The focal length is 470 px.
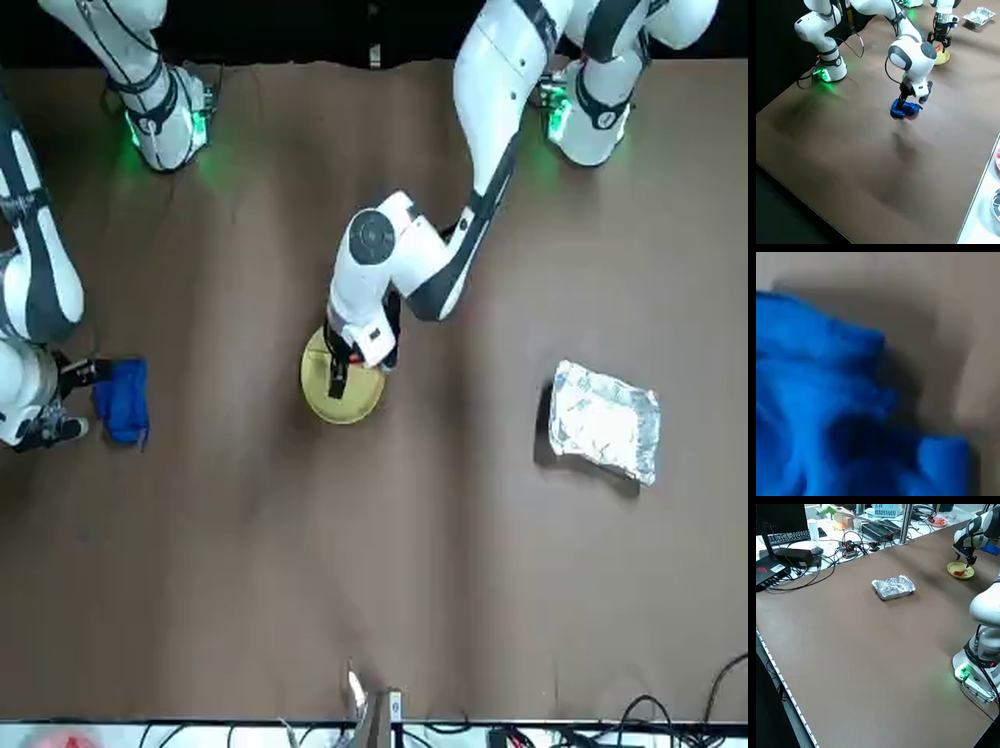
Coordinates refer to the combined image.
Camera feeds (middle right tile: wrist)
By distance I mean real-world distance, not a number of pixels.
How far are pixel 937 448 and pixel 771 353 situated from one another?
0.248 feet

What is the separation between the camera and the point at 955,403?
20.3 cm

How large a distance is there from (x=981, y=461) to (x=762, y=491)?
0.098 meters

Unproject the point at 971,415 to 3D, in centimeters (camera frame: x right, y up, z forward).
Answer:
(4.1, -1.8, 20.3)

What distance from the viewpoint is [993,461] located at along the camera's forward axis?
8.23 inches

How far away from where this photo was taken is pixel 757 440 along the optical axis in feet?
0.645

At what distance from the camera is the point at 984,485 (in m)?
0.213

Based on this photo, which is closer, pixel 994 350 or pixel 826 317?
pixel 826 317

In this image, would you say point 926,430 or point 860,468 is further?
point 926,430

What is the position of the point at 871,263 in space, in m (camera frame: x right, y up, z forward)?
(-0.002, 0.042, 0.190)

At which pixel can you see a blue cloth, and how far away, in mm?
[838,477], 173 mm

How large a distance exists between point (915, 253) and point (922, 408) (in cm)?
6.3

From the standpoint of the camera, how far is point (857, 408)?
0.540ft

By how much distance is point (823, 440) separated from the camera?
0.167 metres

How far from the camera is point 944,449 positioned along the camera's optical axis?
19.3 cm

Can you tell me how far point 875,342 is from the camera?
171 mm
